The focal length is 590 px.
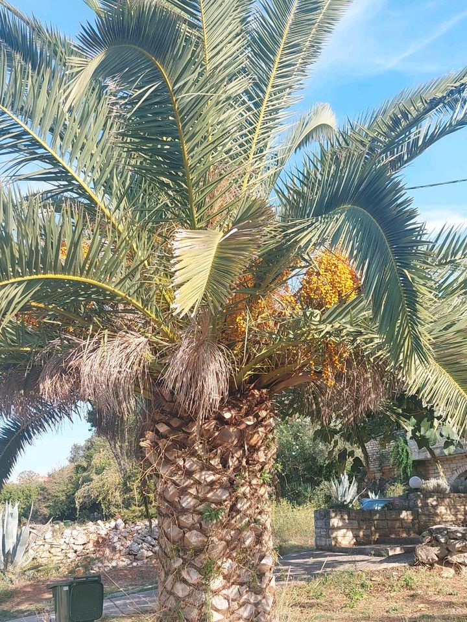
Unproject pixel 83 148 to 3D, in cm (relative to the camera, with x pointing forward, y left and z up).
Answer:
(526, 133, 145)

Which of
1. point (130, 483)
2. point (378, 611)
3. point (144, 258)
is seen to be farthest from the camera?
point (130, 483)

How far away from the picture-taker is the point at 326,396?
6344 mm

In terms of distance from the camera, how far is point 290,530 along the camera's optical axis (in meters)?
17.3

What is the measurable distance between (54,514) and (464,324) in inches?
838

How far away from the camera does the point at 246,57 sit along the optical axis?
248 inches

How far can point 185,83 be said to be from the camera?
4.69 meters

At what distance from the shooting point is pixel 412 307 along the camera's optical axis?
3904 millimetres

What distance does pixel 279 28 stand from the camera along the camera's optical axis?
6.05 meters

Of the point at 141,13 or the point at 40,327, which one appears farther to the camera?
the point at 40,327

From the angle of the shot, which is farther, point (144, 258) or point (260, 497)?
point (260, 497)

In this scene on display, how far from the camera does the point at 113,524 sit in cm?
1695

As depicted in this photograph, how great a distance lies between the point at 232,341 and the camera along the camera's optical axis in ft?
19.0

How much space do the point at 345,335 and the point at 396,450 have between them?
16.4 metres

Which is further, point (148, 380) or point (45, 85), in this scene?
point (148, 380)

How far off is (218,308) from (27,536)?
41.1 ft

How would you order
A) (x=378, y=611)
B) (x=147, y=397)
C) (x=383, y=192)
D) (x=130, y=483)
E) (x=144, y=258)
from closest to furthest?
(x=383, y=192), (x=144, y=258), (x=147, y=397), (x=378, y=611), (x=130, y=483)

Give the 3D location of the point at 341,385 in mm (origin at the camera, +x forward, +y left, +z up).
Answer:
(5926, -1083, -751)

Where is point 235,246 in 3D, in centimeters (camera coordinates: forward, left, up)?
(425, -2, 46)

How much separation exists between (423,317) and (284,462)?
15.3 m

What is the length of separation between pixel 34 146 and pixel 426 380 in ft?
12.6

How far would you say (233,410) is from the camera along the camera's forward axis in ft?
19.4

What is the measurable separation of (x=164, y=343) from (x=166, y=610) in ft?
8.35
